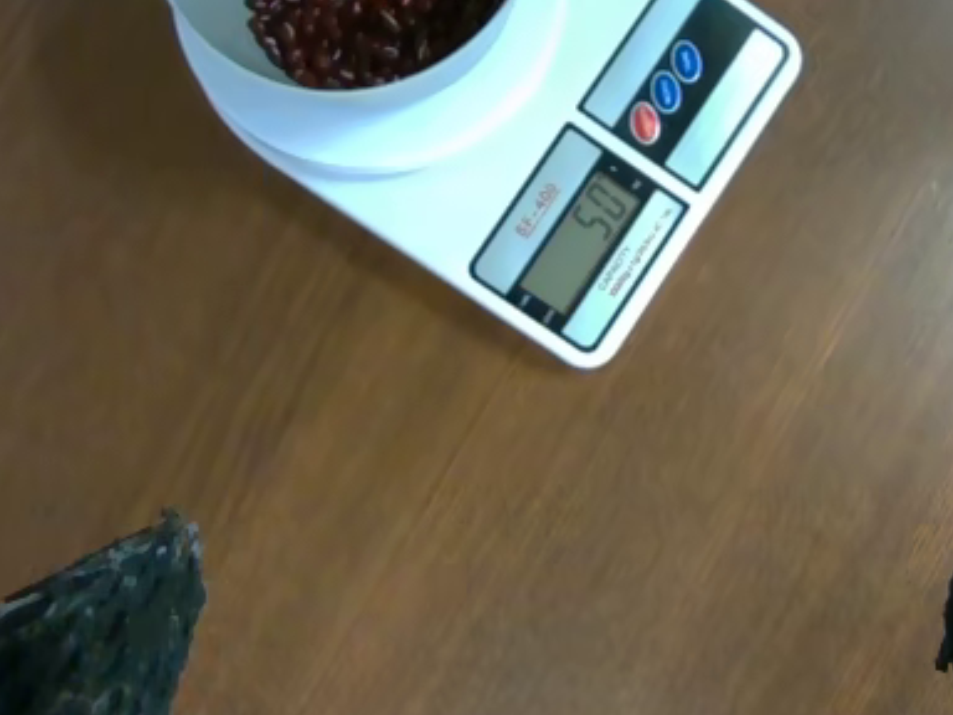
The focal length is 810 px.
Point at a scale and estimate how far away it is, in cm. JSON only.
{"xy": [544, 184], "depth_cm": 29.9}
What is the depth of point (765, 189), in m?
0.321
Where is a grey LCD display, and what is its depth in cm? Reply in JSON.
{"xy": [599, 217], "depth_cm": 30.1}
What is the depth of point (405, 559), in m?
0.305
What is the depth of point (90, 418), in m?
0.311
